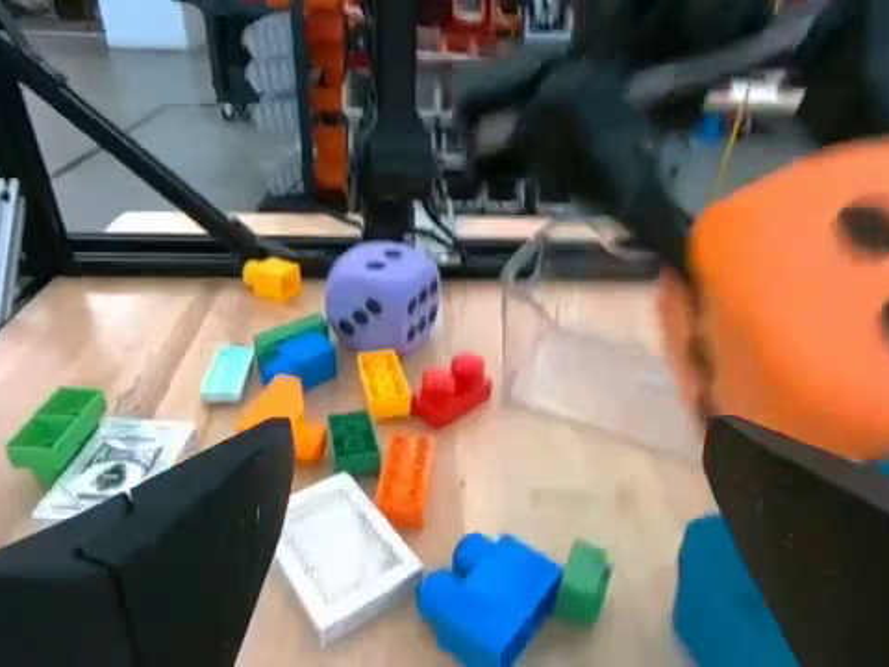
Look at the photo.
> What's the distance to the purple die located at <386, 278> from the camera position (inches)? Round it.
20in
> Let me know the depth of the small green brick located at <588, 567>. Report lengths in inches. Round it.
13in
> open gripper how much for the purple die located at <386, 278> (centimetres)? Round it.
10cm
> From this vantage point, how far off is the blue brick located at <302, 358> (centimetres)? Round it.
48cm
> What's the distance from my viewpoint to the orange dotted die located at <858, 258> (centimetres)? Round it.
15cm
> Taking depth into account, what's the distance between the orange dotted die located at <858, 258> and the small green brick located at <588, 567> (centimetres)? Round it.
23cm
